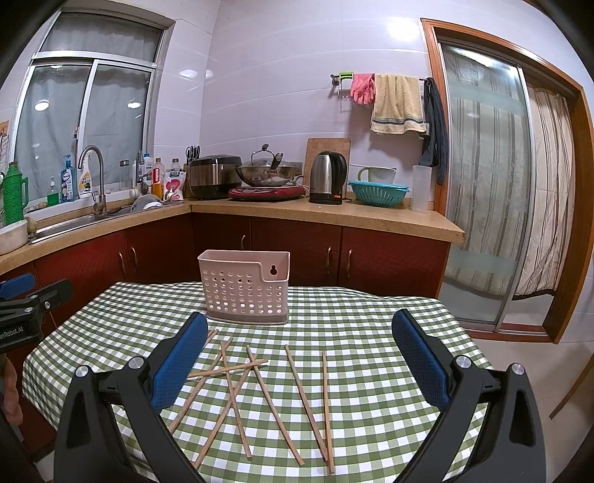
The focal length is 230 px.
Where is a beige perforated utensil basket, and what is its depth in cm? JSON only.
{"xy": [246, 285], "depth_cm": 43.6}
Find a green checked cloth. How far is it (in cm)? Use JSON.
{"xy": [382, 418], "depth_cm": 24.1}
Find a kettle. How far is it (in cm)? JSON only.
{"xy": [329, 168], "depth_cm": 90.8}
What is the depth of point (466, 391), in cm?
4.9
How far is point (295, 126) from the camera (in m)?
1.25
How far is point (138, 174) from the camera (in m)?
1.08
